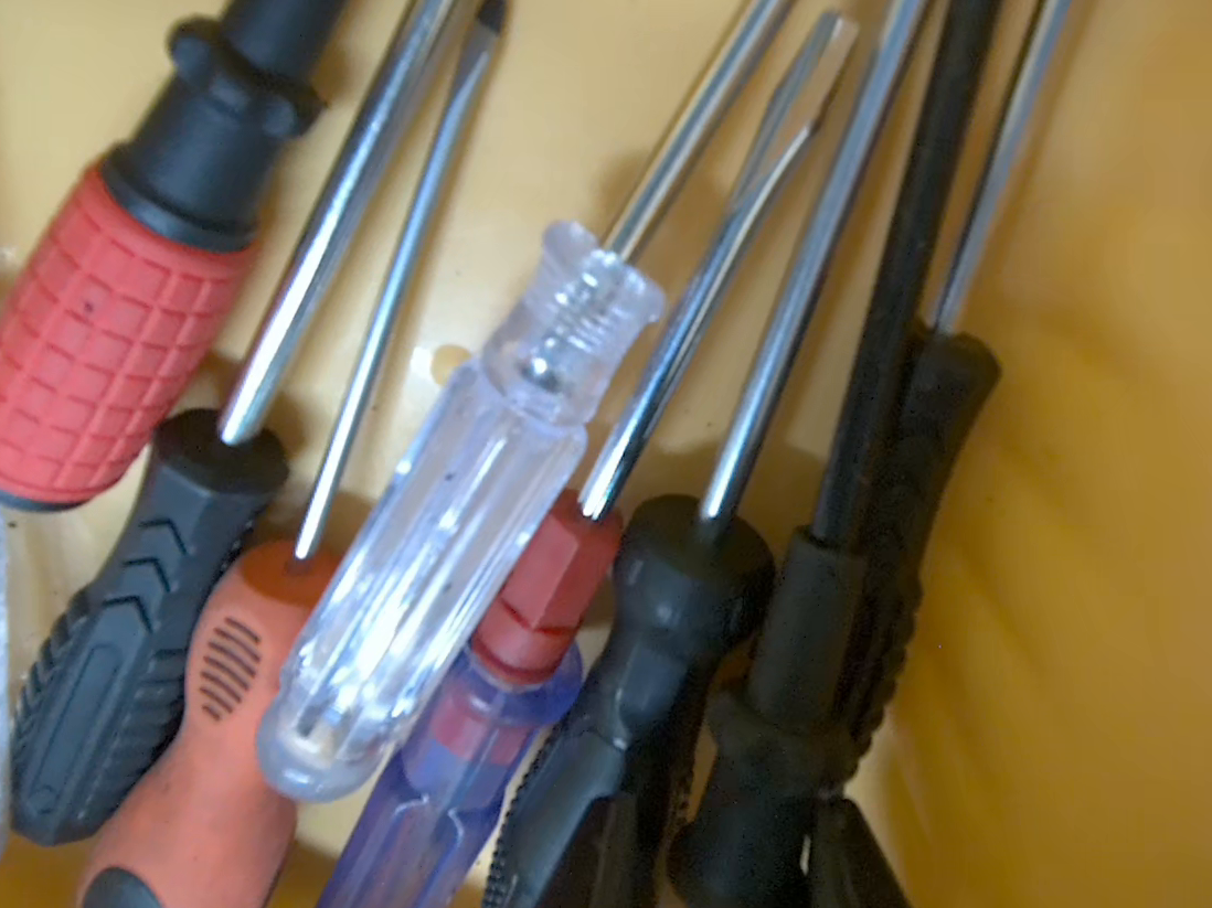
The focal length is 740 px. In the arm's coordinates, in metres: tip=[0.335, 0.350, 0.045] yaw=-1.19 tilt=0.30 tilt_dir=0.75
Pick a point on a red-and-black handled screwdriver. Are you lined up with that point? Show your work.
Red-and-black handled screwdriver: at (107, 345)
Spot straight below the gripper: (697, 836)
Gap right in the picture ≈ -0.073 m
Gap up in the picture ≈ 0.057 m
Picture right, in the arm's axes = (cos(yaw), sin(yaw)) = (cos(-1.19), sin(-1.19)) = (0.372, -0.928)
Picture up, in the arm's axes = (-sin(yaw), cos(yaw)) = (0.928, 0.372)
Move = gap right * picture right + gap up * picture up = -0.073 * (0.372, -0.928) + 0.057 * (0.928, 0.372) = (0.026, 0.089) m
Target = tip + move = (0.335, 0.350) + (0.026, 0.089) = (0.361, 0.439) m
Length of the move = sqrt(0.026^2 + 0.089^2) = 0.093 m
Lined up (within 0.02 m)? 0.093 >= 0.02, so no
